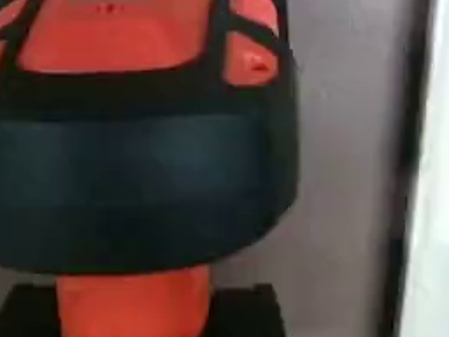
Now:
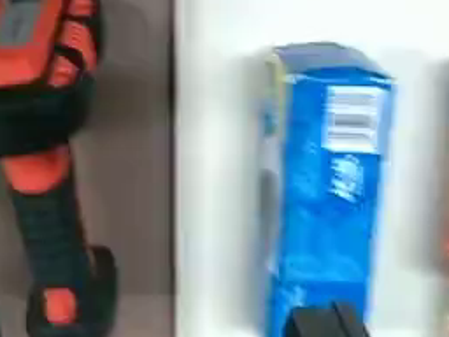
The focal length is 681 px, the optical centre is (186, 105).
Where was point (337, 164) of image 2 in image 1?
out of view
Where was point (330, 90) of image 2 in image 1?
out of view
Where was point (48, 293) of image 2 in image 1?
out of view
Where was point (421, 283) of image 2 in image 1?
out of view
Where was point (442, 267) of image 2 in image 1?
out of view
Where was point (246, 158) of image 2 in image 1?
out of view
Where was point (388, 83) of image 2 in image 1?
out of view
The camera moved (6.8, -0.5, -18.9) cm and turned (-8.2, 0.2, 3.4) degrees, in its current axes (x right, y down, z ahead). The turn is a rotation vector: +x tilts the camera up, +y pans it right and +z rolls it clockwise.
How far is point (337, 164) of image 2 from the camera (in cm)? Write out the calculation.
In image 1: out of view, so can't triangulate
Estimated depth ≈ 34.1 cm
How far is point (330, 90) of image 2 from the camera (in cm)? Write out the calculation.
In image 1: out of view, so can't triangulate
Estimated depth ≈ 32.8 cm
